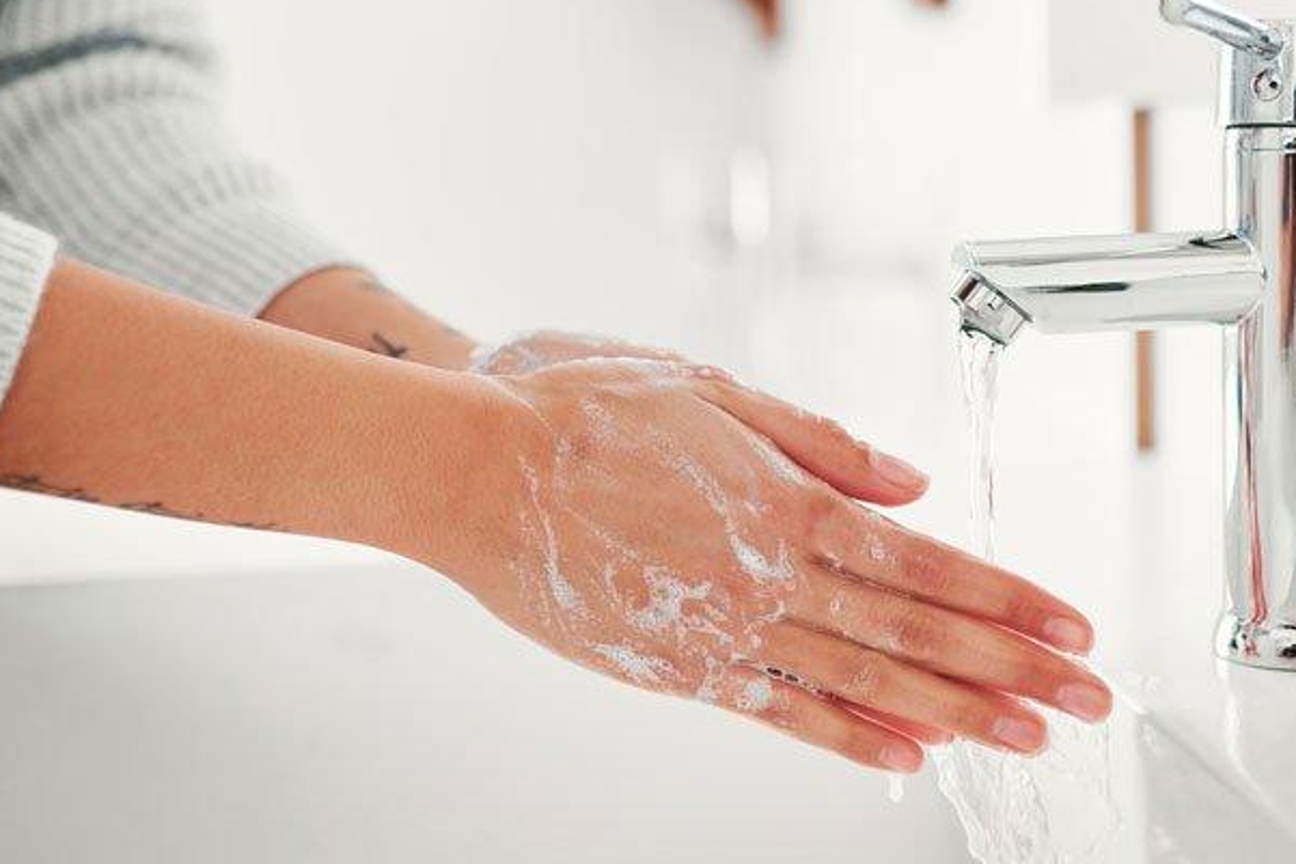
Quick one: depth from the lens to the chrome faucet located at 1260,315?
60.8 centimeters
